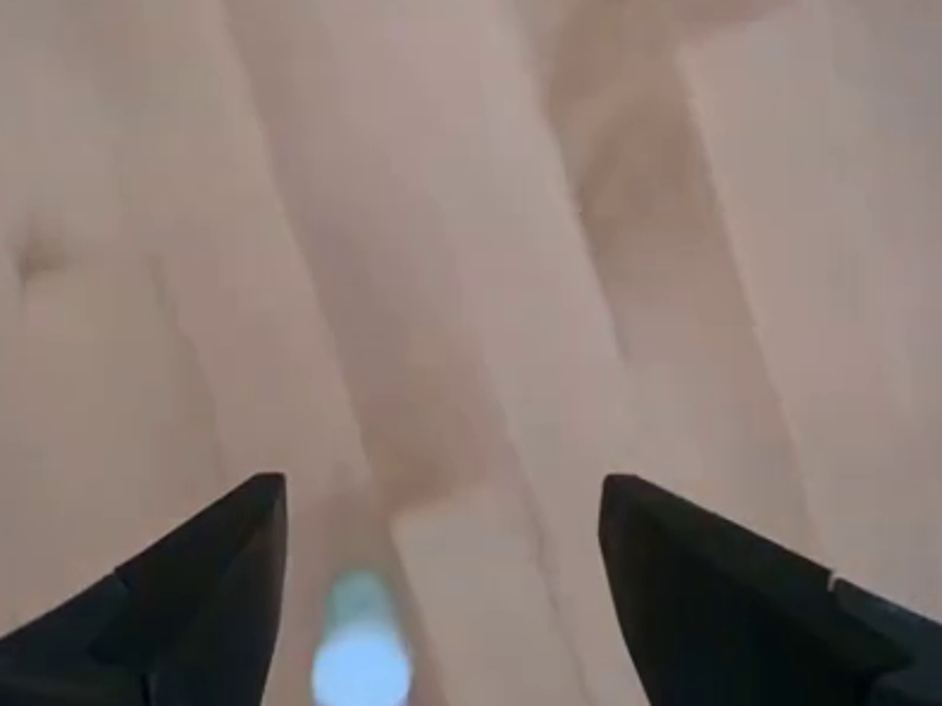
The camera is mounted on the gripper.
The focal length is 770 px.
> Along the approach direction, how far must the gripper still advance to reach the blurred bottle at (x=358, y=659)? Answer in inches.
2.8 in.
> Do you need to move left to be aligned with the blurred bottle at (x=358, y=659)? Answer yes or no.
Yes.
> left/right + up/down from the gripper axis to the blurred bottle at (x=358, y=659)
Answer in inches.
Left 0.6 in, then down 3.6 in.
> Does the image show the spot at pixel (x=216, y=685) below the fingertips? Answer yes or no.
Yes.
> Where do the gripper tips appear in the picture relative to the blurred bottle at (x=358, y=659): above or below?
Above.
